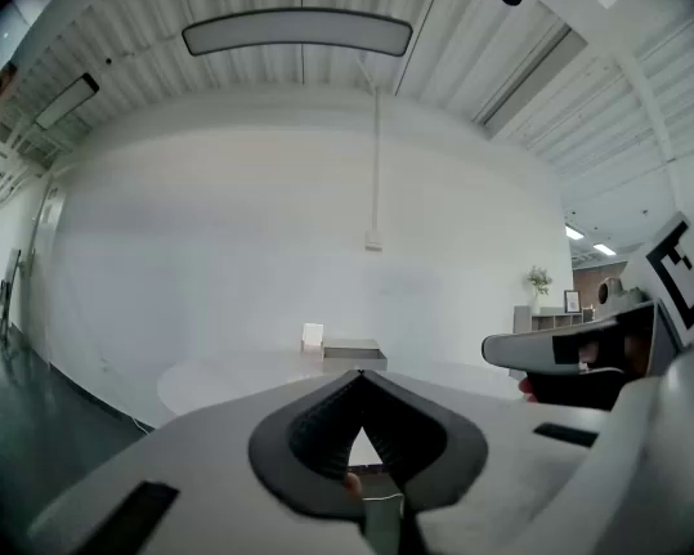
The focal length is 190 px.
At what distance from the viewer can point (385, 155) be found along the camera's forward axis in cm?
107.4

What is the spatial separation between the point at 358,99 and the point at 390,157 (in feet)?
1.915

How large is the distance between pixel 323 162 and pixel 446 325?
115.3 cm

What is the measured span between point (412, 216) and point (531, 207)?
1.223 meters

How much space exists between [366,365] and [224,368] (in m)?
0.503

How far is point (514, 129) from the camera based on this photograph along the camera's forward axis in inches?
43.84

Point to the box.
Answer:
(354,356)

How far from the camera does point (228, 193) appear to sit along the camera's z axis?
0.937 metres

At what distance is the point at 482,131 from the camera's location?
1.248 m

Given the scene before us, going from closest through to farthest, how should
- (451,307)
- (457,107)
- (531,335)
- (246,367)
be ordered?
(531,335)
(246,367)
(451,307)
(457,107)

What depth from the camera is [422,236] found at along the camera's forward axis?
1.033 m

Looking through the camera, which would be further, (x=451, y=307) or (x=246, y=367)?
(x=451, y=307)

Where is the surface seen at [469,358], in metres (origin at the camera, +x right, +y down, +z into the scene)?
(0.721, 0.488, 0.981)

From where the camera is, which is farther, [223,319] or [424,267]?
[424,267]

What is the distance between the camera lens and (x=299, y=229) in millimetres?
959

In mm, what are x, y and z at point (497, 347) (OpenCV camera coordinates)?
(101, 47, 105)

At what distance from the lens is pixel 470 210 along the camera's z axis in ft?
3.604

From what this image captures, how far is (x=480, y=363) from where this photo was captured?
3.226 ft
